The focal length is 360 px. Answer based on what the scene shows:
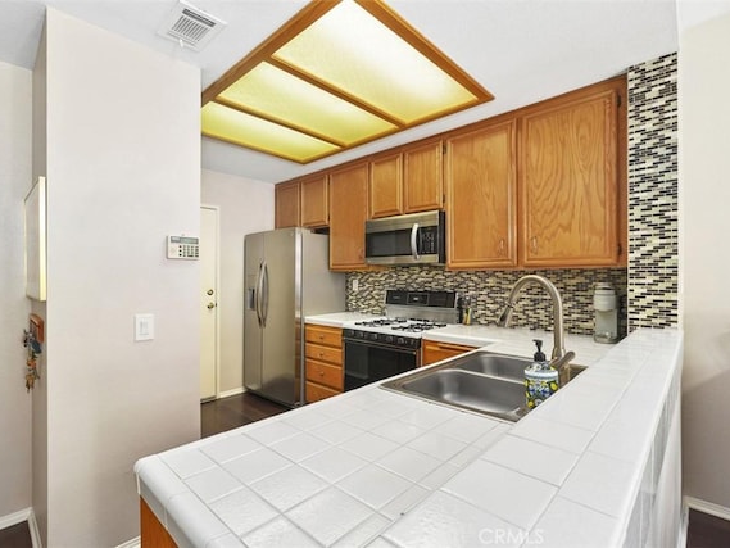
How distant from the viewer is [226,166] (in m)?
3.65

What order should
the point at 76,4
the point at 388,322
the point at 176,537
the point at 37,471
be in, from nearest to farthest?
the point at 176,537, the point at 76,4, the point at 37,471, the point at 388,322

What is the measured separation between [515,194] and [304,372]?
241cm

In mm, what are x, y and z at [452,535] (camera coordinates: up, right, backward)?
(-269, 89, -374)

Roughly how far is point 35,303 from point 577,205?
3063 millimetres

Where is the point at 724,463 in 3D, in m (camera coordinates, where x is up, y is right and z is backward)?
(-1.03, 1.95, -2.03)

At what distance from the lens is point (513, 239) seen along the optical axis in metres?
2.50

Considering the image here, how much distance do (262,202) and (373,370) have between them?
8.15 ft

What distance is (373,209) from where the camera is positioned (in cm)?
334

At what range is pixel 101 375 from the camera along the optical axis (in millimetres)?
1622

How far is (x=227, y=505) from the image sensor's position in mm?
598

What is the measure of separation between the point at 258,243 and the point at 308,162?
102 cm

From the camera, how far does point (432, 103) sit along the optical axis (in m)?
2.44

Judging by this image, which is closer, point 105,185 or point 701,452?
point 105,185

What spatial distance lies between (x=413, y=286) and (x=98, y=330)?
248 cm

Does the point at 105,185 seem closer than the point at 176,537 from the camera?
No

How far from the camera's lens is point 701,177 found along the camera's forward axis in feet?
6.81

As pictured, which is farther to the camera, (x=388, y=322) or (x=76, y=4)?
(x=388, y=322)

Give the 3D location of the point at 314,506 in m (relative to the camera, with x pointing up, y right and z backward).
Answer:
(-0.39, -0.08, -0.60)

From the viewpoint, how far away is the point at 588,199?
219 centimetres

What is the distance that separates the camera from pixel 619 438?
60 centimetres

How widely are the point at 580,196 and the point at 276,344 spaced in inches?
112

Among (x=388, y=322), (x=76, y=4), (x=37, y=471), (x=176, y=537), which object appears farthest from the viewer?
(x=388, y=322)
